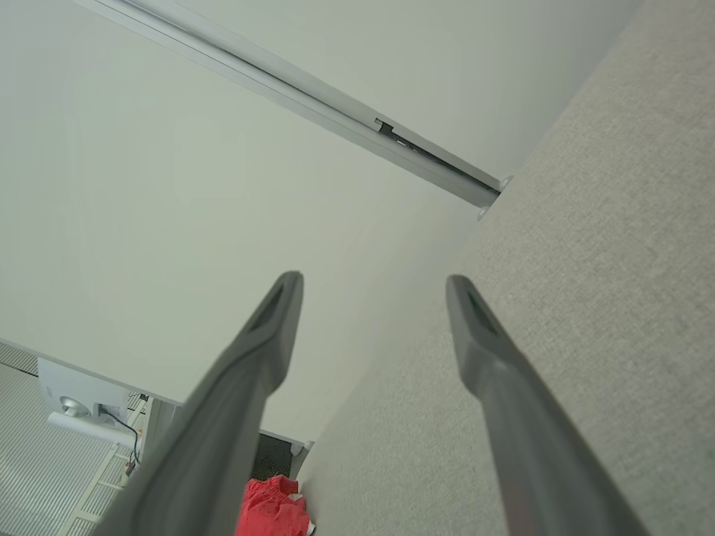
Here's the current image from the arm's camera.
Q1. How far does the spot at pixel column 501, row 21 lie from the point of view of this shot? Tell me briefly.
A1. Looking through the camera, the spot at pixel column 501, row 21 is about 51.1 centimetres away.

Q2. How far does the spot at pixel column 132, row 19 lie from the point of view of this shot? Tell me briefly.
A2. Looking through the camera, the spot at pixel column 132, row 19 is about 56.9 centimetres away.

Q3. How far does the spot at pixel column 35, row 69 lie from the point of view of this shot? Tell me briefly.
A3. Looking through the camera, the spot at pixel column 35, row 69 is about 63.4 centimetres away.

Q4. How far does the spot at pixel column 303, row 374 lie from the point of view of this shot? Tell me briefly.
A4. Looking through the camera, the spot at pixel column 303, row 374 is about 100.4 centimetres away.

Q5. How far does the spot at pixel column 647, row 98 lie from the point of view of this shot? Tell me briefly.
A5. Looking through the camera, the spot at pixel column 647, row 98 is about 22.6 centimetres away.

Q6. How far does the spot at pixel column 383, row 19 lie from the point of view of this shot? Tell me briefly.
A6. Looking through the camera, the spot at pixel column 383, row 19 is about 52.9 centimetres away.

